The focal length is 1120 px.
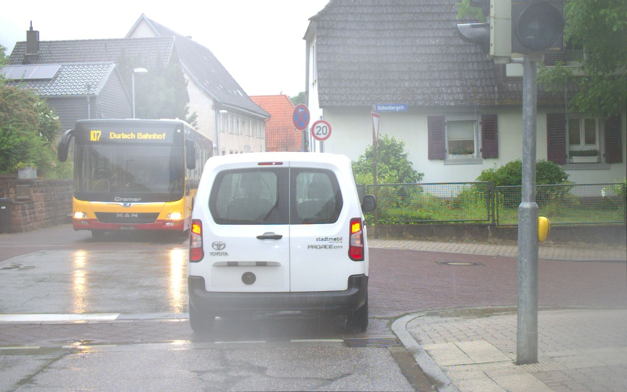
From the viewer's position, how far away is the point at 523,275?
1727 cm

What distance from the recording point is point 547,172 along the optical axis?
1182 inches

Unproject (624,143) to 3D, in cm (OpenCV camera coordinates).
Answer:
(915, -140, 3272)

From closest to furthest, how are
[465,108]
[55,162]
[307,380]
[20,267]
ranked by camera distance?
1. [307,380]
2. [20,267]
3. [465,108]
4. [55,162]

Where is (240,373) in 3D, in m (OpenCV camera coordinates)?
(-0.67, 1.69, 10.45)

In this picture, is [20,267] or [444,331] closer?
[444,331]

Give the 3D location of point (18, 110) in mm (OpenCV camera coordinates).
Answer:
(-9294, -2547, 35439)

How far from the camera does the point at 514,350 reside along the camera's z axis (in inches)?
381

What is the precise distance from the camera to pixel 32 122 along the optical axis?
35.2 metres

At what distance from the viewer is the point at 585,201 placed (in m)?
27.1

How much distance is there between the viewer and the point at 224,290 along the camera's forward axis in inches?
415

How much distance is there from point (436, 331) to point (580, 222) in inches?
539

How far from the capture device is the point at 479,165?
3263 centimetres

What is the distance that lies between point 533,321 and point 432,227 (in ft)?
36.0

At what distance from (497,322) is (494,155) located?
2078cm

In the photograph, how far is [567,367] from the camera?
341 inches

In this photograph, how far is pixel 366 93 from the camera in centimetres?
3243

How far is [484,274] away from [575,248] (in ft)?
17.7

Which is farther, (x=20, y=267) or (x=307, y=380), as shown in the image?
(x=20, y=267)

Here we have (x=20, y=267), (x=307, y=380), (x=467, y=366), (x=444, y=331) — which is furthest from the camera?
(x=20, y=267)

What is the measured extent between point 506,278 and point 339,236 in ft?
23.0

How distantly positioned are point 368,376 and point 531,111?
24.9m

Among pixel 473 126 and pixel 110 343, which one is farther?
pixel 473 126
